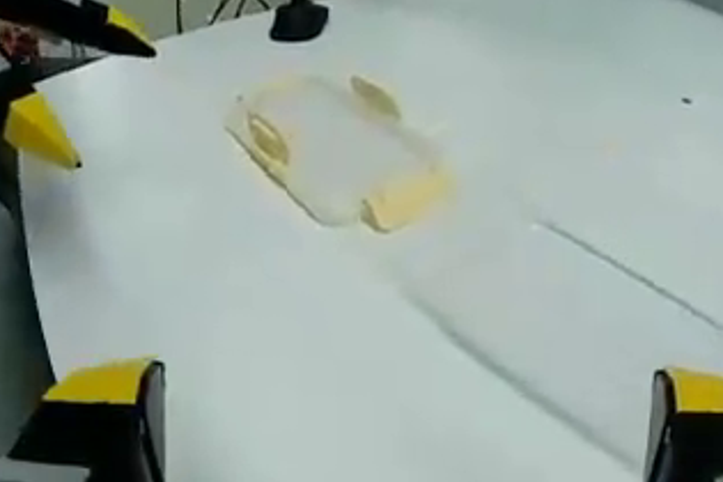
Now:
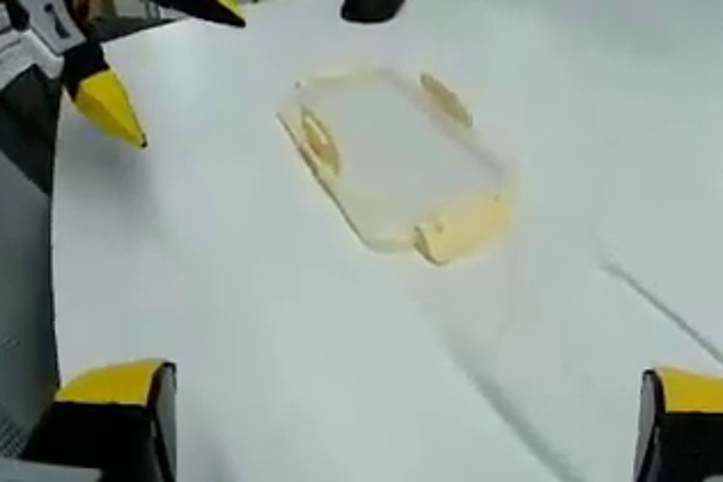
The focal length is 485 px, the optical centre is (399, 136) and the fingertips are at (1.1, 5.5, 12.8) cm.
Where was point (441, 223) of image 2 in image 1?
[385, 197]
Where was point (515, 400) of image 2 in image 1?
[472, 336]
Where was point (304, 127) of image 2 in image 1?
[251, 129]
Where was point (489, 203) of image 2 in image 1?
[426, 176]
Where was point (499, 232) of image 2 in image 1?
[437, 201]
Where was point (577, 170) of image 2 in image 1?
[503, 146]
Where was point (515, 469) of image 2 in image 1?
[481, 392]
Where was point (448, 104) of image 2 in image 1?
[378, 100]
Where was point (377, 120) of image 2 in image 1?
[315, 119]
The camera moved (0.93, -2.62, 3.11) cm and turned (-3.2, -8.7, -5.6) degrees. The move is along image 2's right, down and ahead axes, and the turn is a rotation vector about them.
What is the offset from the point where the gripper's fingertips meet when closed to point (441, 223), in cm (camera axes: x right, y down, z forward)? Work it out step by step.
Same point in image 1: (385, 197)
Lens distortion: small
With the camera's turn undone = (385, 197) rotated by (3.2, 8.7, 5.6) degrees = (454, 172)
Disparity in y = 172 - 223 = -51 px
Pixels from centre = 172 - 136 = 36 px
Depth = (focal length × move down - pixels from centre × move ahead) / disparity = (485 × (-2.62) - 36 × 3.11) / (-51) = (-1270.7 - 111.96) / (-51) = -1382.66 / (-51) = 27.1 cm
Right of the camera = (x - centre x) × depth / focal length = (441 - 399) × 27.1 / 485 = 2.3 cm
Down from the camera = (y - centre y) × depth / focal length = (223 - 136) × 27.1 / 485 = 4.9 cm
From the fingertips = (right, down, depth) - fingertips = (2.3, 4.9, 27.1) - (1.1, 5.5, 12.8) = (1.2, -0.6, 14.3) cm
Between the fingers? no
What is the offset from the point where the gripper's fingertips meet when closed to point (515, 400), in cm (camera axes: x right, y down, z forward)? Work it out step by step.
Same point in image 1: (472, 336)
Lens distortion: too large to triangulate
Depth ≈ 18.8 cm
Right of the camera ≈ 5.1 cm
Down from the camera ≈ 11.7 cm
From the fingertips = (right, down, depth) - fingertips = (5.1, 11.7, 18.8) - (1.1, 5.5, 12.8) = (4.0, 6.2, 6.0) cm
Between the fingers? no
